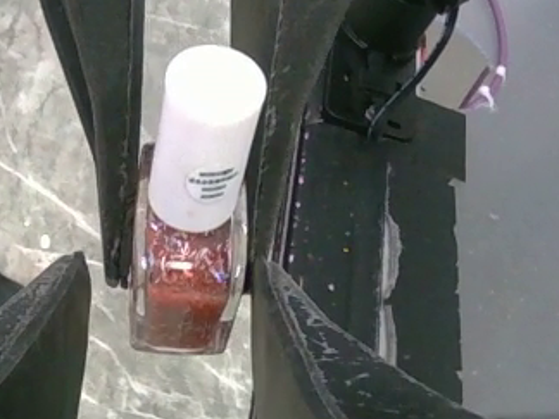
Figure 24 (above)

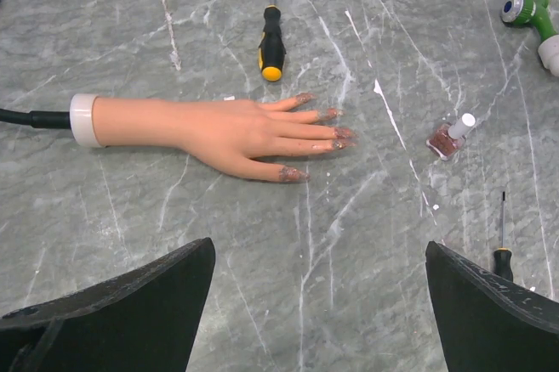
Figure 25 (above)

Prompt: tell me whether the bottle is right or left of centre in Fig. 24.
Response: left

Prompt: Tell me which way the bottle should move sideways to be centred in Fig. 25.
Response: left

